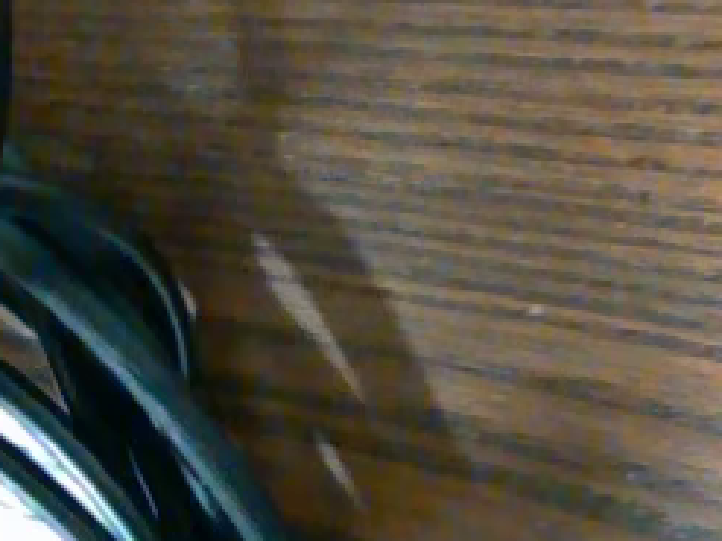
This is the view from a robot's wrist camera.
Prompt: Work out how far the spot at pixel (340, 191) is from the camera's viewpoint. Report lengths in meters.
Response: 0.085 m

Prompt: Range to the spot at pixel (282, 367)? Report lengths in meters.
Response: 0.089 m

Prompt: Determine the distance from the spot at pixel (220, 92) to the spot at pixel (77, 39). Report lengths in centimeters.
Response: 1.6 cm

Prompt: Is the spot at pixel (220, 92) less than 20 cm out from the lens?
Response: Yes

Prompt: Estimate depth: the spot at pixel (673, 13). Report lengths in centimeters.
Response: 7.6 cm

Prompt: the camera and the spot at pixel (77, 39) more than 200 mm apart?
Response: No

